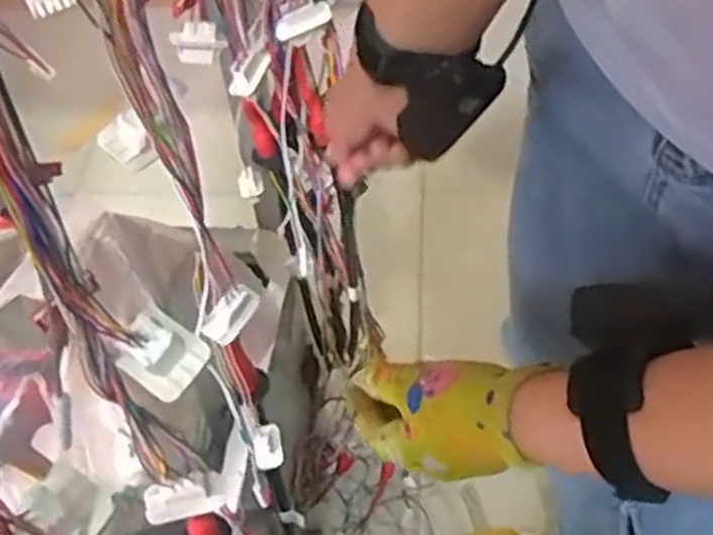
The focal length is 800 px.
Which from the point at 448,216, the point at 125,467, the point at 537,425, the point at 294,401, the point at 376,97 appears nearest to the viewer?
the point at 537,425

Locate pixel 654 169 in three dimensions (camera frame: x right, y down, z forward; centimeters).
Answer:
(16.0, -5.3, 43.5)

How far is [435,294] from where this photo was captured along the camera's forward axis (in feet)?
3.797

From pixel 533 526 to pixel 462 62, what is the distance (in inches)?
26.40

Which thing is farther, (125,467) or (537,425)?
(125,467)

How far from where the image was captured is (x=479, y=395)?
0.400 meters

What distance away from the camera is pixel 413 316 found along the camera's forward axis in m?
1.146

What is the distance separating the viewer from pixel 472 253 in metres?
1.166

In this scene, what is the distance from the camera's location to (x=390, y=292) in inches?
44.86

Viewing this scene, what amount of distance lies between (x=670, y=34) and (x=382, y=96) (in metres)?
0.164

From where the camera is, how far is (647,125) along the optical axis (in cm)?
42.2

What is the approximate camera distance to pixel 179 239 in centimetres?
67.7

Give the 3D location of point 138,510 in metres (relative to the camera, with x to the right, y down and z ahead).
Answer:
(-0.172, 0.191, 0.630)

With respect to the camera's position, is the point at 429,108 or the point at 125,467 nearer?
the point at 429,108

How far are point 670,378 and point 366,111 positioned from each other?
25.6 centimetres

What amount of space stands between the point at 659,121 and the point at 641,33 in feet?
0.148

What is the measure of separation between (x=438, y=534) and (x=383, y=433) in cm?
55.9

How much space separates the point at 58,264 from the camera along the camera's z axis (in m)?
0.284

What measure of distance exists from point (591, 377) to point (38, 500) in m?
0.232

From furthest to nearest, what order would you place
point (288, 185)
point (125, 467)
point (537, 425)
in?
point (288, 185), point (125, 467), point (537, 425)

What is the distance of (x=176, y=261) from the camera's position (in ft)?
2.245

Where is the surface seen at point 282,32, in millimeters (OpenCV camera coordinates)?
(-53, -167, 571)
